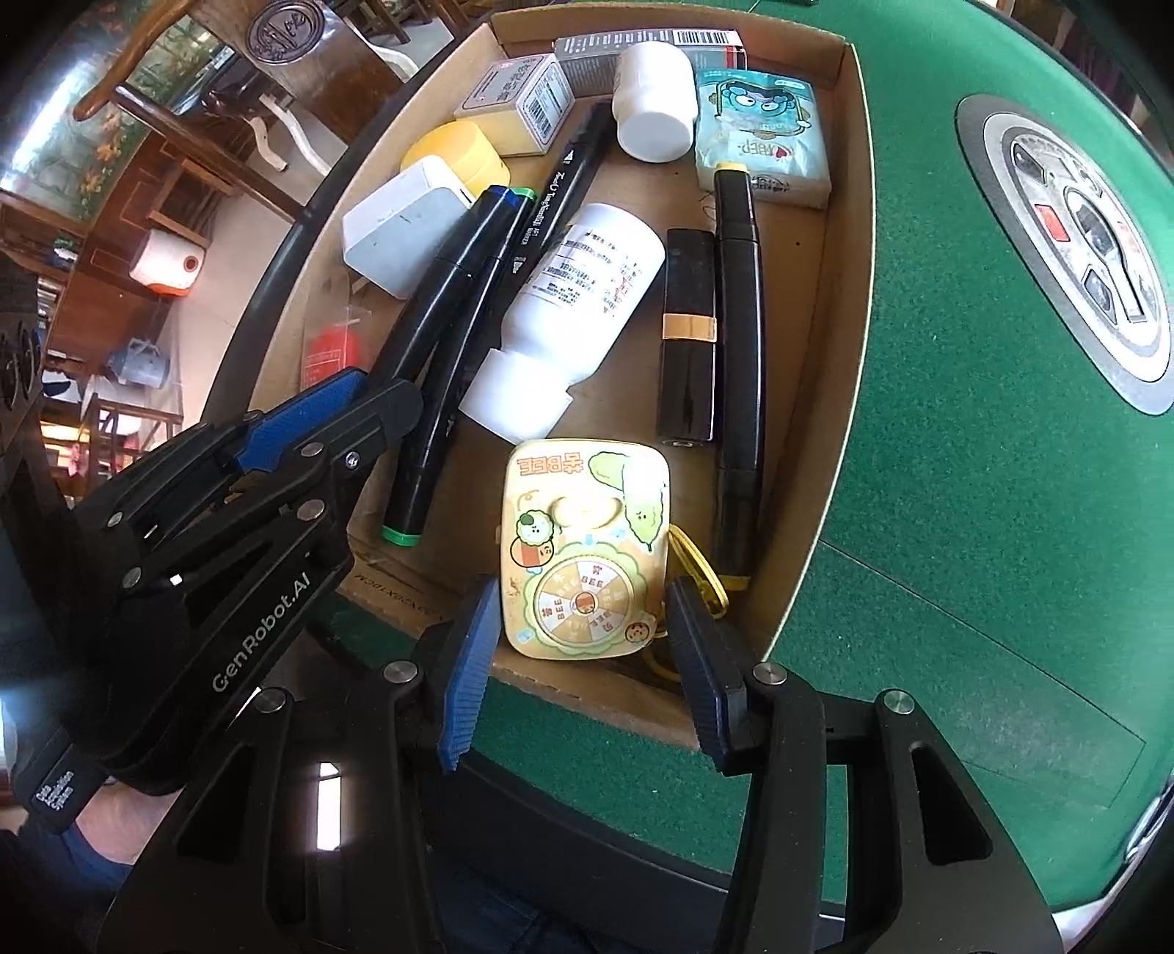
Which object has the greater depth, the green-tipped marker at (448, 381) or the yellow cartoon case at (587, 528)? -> The green-tipped marker, I'd say.
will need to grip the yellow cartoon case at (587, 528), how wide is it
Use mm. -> Probably around 44 mm.
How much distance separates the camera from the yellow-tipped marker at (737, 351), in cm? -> 12.3 cm from the camera.
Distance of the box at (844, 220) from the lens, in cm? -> Roughly 11.8 cm.
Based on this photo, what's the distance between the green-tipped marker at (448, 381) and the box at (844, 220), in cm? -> Approximately 15.0 cm.
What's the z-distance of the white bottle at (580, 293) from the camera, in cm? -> 11.7 cm or so.
